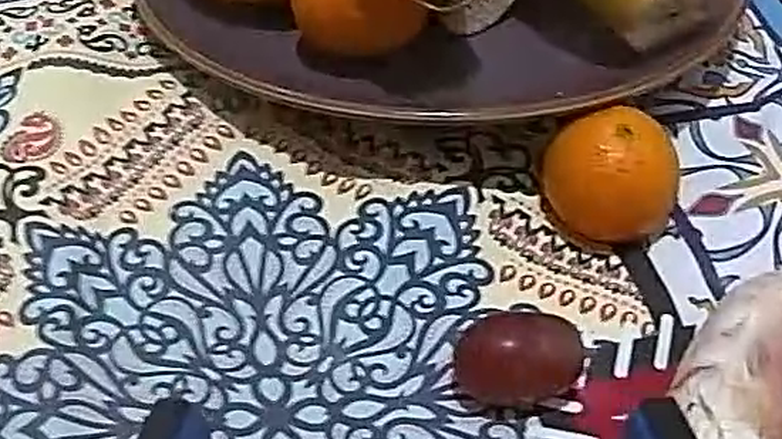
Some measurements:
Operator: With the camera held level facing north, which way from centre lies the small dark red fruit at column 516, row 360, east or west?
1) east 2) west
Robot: 1
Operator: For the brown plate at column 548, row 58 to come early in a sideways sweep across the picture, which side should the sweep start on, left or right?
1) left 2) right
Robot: 2
